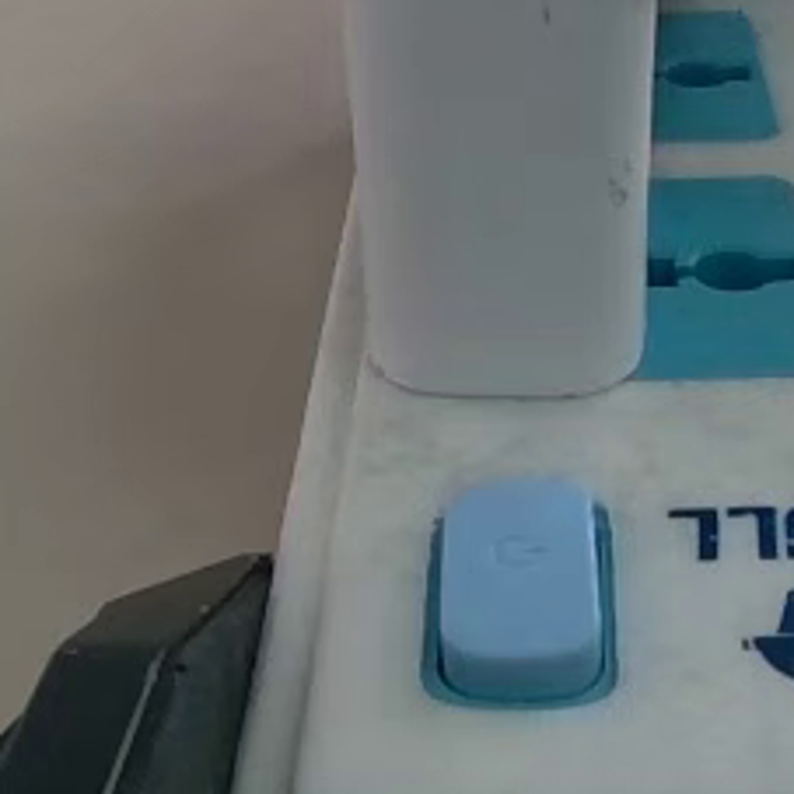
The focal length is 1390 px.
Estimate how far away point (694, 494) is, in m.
0.107
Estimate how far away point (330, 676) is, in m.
0.093
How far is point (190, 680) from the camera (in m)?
0.084
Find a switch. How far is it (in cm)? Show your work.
Position in the image: (519, 613)
Endpoints: (438, 591), (603, 591)
Span in the image = 603 − 438 = 165 px
Actual span ≈ 1.1 cm
Distance from the camera = focal length × actual span ÷ span in the image = 1390 × 1.1 ÷ 165 = 9.3 cm
